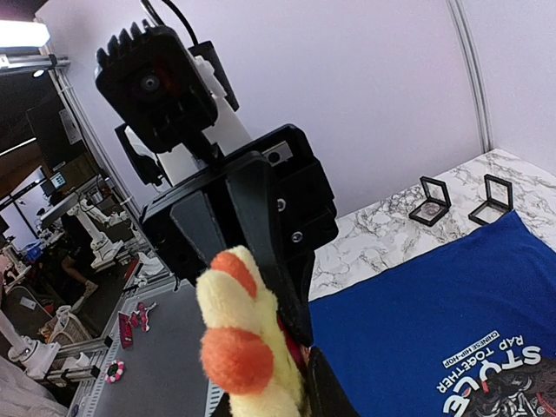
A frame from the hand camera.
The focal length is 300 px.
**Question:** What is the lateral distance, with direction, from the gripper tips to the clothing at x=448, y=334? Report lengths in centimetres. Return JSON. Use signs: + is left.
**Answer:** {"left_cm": -25.1}

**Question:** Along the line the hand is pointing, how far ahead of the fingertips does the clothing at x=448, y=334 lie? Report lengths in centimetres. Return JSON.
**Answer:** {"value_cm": 18.6}

